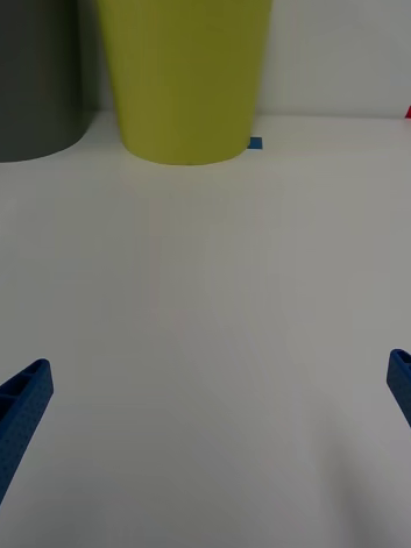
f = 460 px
Question: What depth would a depth sensor at the camera report for the light green bin @ [185, 37]?
Answer: 41.6 cm.

Question: Which has the larger distance to the camera, the point at [208, 234] or the point at [97, 450]?
Answer: The point at [208, 234].

Question: What depth would a depth sensor at the camera report for the point at [193, 339]?
Answer: 30.2 cm.

